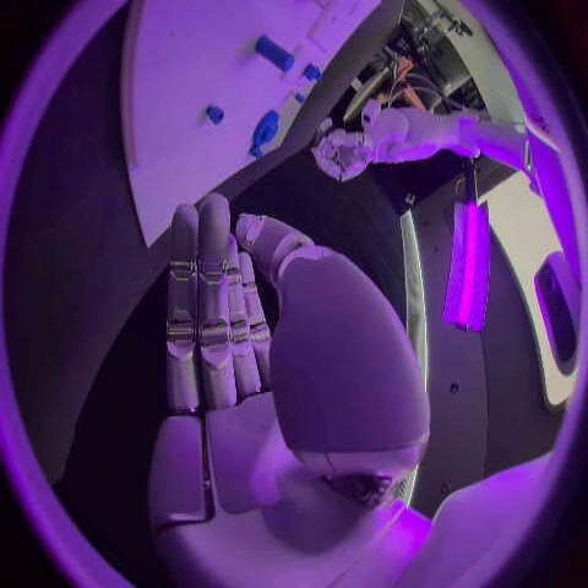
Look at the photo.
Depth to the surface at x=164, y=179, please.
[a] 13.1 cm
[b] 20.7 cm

a

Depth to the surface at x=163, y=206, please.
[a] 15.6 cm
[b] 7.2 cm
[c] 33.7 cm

a

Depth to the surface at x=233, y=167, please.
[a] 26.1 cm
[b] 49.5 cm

a

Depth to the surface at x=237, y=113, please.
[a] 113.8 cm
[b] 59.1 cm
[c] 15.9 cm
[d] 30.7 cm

c

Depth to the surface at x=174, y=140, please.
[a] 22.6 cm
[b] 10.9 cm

b

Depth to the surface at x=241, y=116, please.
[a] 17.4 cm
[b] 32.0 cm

a

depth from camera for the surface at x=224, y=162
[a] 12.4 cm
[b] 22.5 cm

b

